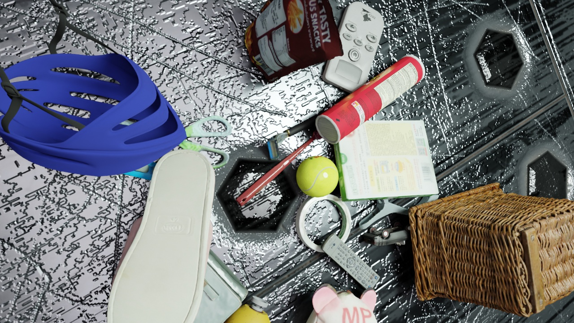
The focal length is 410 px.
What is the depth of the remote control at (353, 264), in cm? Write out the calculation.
Edges: (325, 239), (375, 286)
Real size across the line of sight ~ 11.2 cm
Apparent size = sqrt((375 - 325)**2 + (286 - 239)**2) = 69 px
Distance from the camera = focal length * real size / apparent size = 410 * 11.2 / 69 = 66.6 cm
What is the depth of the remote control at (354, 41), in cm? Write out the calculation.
Edges: (369, 6), (341, 89)
Real size across the line of sight ~ 14.7 cm
Apparent size = sqrt((369 - 341)**2 + (89 - 6)**2) = 88 px
Distance from the camera = focal length * real size / apparent size = 410 * 14.7 / 88 = 68.5 cm
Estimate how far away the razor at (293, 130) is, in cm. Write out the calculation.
Edges: (269, 157), (317, 114)
Real size across the line of sight ~ 10.4 cm
Apparent size = sqrt((317 - 269)**2 + (157 - 114)**2) = 64 px
Distance from the camera = focal length * real size / apparent size = 410 * 10.4 / 64 = 66.6 cm
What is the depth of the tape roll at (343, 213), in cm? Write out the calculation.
Edges: (322, 196), (322, 252)
Real size across the line of sight ~ 9.1 cm
Apparent size = 252 - 196 = 56 px
Distance from the camera = focal length * real size / apparent size = 410 * 9.1 / 56 = 66.6 cm
